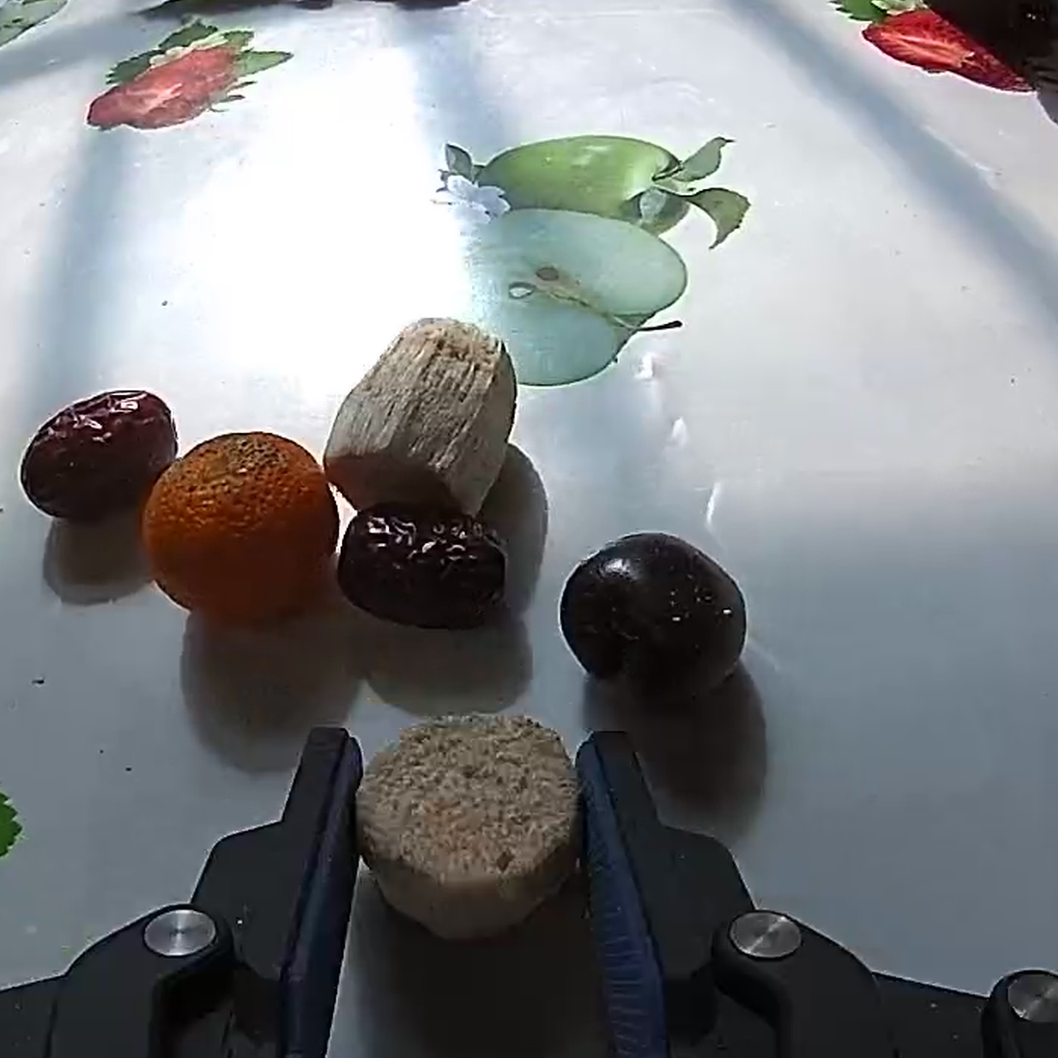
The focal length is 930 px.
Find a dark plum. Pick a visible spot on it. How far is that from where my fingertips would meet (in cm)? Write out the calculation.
Where the fingertips would meet: at (466, 769), depth ≈ 12.9 cm
Dark plum: at (656, 616), depth ≈ 12.5 cm
Ahead = object depth − fingertip depth = 12.5 − 12.9 = -0.4 cm
Right of the fingertips ≈ 2.6 cm
Down from the fingertips ≈ -2.2 cm
Total distance = √(ahead² + right² + down²) = √((-0.4)² + 2.6² + (-2.2)²) = 3.4 cm
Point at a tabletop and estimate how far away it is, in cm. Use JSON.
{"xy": [928, 409], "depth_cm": 16.1}
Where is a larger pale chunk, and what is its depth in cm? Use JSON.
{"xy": [424, 416], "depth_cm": 14.5}
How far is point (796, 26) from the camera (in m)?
0.257
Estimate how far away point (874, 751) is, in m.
0.125
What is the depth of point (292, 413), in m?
0.183
